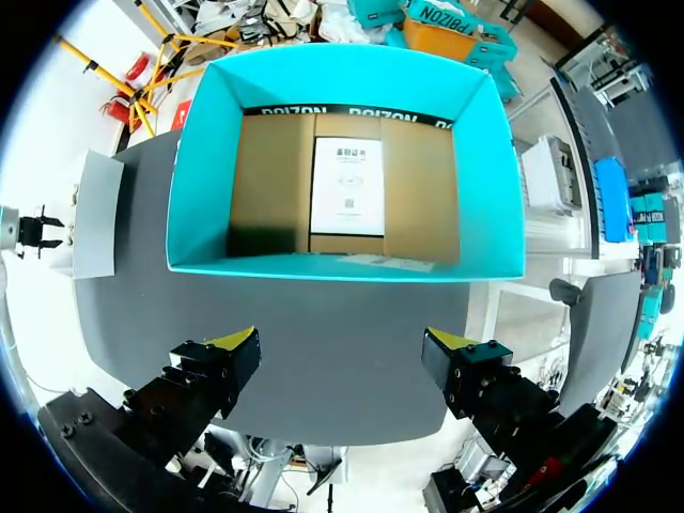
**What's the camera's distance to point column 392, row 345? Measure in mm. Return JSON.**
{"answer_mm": 353}

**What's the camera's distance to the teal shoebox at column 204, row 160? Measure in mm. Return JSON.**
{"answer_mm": 246}

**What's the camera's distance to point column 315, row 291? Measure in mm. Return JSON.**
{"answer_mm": 351}

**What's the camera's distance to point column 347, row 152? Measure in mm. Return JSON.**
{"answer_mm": 344}

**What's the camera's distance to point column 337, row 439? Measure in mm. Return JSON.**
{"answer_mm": 356}

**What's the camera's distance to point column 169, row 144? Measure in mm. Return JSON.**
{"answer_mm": 345}

